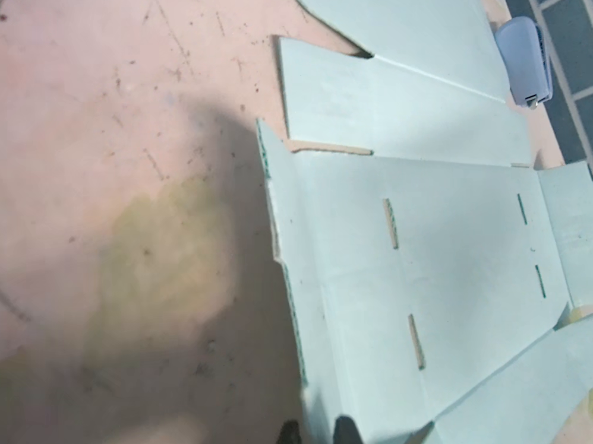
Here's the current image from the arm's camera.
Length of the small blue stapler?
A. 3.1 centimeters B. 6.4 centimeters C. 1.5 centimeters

B. 6.4 centimeters

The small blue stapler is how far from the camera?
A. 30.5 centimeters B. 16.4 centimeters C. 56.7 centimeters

A. 30.5 centimeters

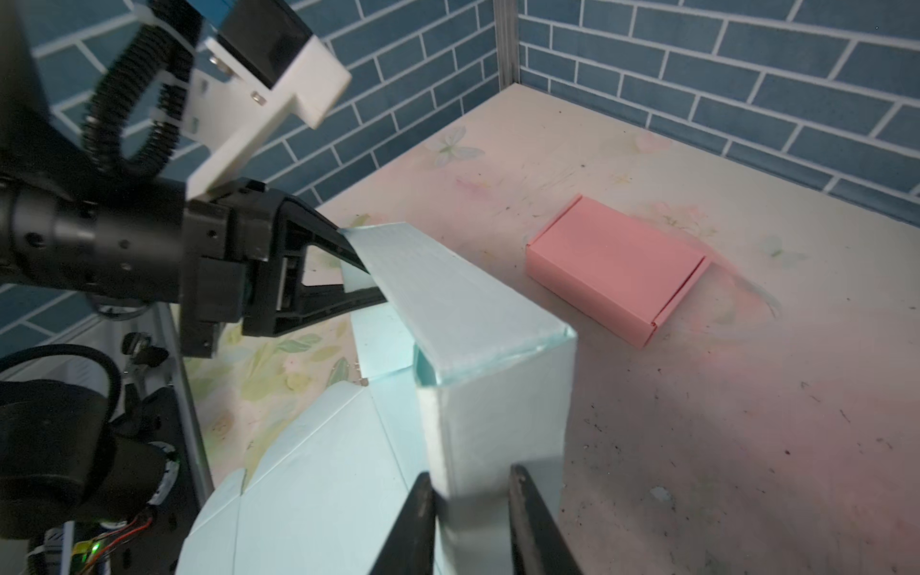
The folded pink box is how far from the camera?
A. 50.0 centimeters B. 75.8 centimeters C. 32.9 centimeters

C. 32.9 centimeters

